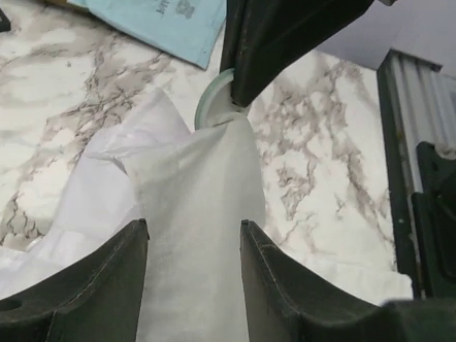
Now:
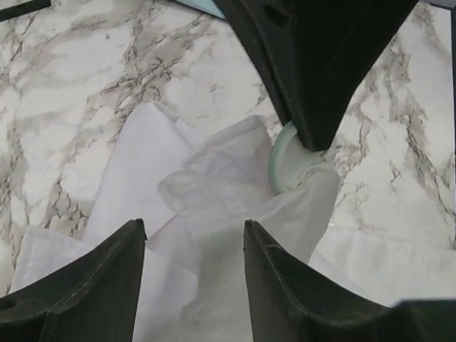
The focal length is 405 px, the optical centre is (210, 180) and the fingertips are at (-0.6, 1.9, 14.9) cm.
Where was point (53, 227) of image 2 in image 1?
[7, 244]
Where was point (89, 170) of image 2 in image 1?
[47, 189]
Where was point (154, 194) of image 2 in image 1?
[120, 210]
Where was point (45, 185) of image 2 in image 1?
out of view
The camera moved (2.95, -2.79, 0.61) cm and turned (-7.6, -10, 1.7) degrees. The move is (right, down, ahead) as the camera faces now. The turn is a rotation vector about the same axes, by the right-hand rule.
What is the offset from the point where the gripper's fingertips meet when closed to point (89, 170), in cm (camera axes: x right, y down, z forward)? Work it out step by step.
Match in image 1: (47, 189)
Lens distortion: small
With the camera's turn undone = (47, 189) rotated by (7.6, 10, -1.7) degrees = (124, 140)
Disparity in x = 124 - 89 = 35 px
Pixels from centre = 124 - 210 = -86 px
Depth = (focal length * move right - pixels from centre * move ahead) / disparity = (405 * 2.95 - (-86) * 0.61) / 35 = (1194.75 - (-52.46)) / 35 = 1247.21 / 35 = 35.6 cm
Right of the camera = (x - centre x) * depth / focal length = (89 - 210) * 35.6 / 405 = -10.6 cm
Down from the camera = (y - centre y) * depth / focal length = (170 - 180) * 35.6 / 405 = -0.9 cm
Offset = (right, down, depth) - fingertips = (-10.6, -0.9, 35.6) - (-0.6, 1.9, 14.9) = (-10.0, -2.8, 20.7) cm
Is that point where the fingertips would close? no
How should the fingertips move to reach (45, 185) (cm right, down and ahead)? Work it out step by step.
Match in image 1: out of view, so can't triangulate
Depth ≈ 35.2 cm
Right of the camera = (x - centre x) * depth / focal length = (45 - 210) * 35.2 / 405 = -14.3 cm
Down from the camera = (y - centre y) * depth / focal length = (185 - 180) * 35.2 / 405 = 0.4 cm
Offset = (right, down, depth) - fingertips = (-14.3, 0.4, 35.2) - (-0.6, 1.9, 14.9) = (-13.7, -1.5, 20.3) cm
Is that point where the fingertips would close? no
